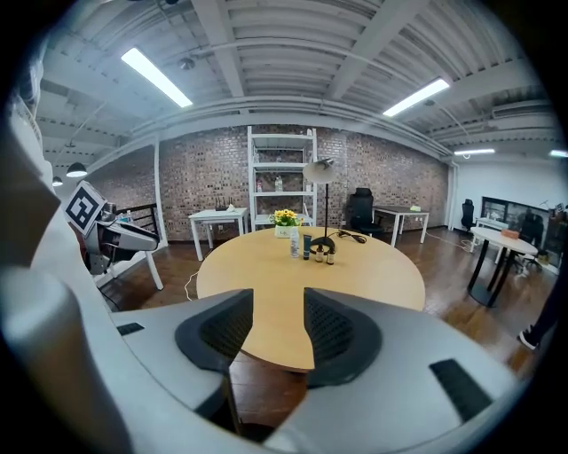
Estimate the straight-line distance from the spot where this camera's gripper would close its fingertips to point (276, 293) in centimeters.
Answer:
32.1

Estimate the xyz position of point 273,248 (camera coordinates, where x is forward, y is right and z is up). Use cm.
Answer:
(71.2, -4.2, -14.5)

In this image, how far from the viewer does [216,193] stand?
2504 mm

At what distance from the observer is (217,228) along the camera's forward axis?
2.630 m

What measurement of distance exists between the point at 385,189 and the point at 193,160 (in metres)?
4.343

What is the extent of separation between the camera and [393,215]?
9.386ft

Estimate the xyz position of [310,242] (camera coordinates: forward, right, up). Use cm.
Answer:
(56.7, 12.4, -8.9)

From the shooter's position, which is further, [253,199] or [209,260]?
[253,199]

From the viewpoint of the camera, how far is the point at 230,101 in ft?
5.506

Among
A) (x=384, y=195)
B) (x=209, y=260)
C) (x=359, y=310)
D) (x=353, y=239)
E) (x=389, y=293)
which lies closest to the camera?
(x=359, y=310)

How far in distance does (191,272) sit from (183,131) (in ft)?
9.085

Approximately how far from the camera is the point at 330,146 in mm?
2458

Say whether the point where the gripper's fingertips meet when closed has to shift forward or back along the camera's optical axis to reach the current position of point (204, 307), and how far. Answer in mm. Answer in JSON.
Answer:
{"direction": "back", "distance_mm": 41}

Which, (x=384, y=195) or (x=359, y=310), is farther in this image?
(x=384, y=195)

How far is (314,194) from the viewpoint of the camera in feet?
6.549

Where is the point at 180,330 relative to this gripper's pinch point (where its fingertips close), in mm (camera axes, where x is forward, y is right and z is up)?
(-64, -40, 3)

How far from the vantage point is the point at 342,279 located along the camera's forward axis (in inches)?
16.66

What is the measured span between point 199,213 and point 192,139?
1.631m

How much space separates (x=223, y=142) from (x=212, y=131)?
0.352 m

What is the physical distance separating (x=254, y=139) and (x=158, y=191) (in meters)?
2.357

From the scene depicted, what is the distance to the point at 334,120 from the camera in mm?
2310

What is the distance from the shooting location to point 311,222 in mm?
2115

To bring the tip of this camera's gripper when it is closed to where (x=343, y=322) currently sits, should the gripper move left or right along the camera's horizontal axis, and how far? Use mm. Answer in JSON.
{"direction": "right", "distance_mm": 43}

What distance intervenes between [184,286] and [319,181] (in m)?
1.875

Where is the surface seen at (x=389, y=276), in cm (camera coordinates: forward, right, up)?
(39.9, 40.1, -20.3)

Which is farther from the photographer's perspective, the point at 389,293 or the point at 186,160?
the point at 186,160

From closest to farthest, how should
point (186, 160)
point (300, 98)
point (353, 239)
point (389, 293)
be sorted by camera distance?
point (389, 293) < point (353, 239) < point (300, 98) < point (186, 160)
